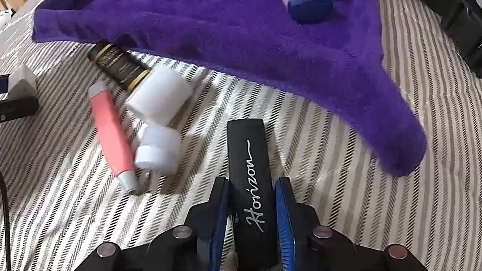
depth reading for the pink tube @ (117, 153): 13cm
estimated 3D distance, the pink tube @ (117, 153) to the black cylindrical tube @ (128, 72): 6cm
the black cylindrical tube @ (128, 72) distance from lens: 16cm
